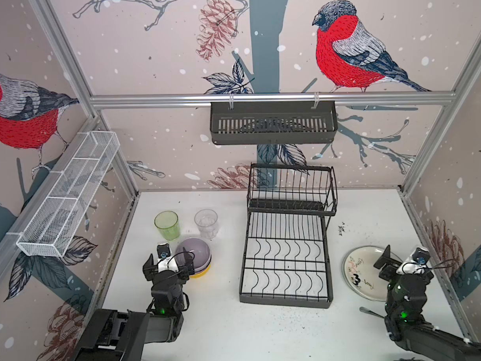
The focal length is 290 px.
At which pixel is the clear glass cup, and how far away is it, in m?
(206, 221), 1.091 m
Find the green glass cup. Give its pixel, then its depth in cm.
(167, 222), 101.9 cm
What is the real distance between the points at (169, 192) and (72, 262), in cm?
47.6
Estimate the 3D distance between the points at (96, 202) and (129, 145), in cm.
24.8
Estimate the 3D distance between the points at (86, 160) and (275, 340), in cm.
79.8
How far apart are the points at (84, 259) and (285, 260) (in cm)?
66.7
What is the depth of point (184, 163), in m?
1.19
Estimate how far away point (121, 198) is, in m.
1.21
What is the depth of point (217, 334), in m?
0.85
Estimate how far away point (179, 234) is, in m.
1.08
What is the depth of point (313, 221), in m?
1.09
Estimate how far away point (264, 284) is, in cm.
93.8
